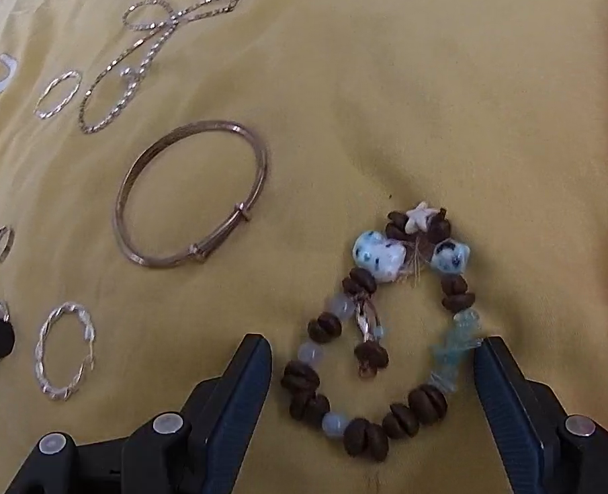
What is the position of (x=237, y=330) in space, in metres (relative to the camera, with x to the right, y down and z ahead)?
(-0.021, 0.026, 0.129)

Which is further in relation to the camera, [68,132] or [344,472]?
[68,132]

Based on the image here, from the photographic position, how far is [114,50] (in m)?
0.225

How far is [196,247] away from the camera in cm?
14.5

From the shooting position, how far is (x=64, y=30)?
0.273 m

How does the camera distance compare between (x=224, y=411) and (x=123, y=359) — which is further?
(x=123, y=359)

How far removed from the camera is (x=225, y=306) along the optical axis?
0.134 metres

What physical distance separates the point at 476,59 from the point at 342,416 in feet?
0.468

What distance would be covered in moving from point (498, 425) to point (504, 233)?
60 mm

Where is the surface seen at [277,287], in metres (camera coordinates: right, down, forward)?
(-0.008, 0.013, 0.131)

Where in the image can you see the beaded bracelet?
[383,337]

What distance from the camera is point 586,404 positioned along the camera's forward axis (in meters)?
0.088

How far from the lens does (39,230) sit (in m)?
0.176

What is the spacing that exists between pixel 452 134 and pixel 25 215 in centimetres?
21.0

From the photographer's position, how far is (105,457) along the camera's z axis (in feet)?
0.240

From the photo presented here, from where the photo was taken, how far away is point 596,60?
13.0 centimetres

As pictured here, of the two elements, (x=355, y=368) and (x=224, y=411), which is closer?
(x=224, y=411)

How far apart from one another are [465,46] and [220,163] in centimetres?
11.3
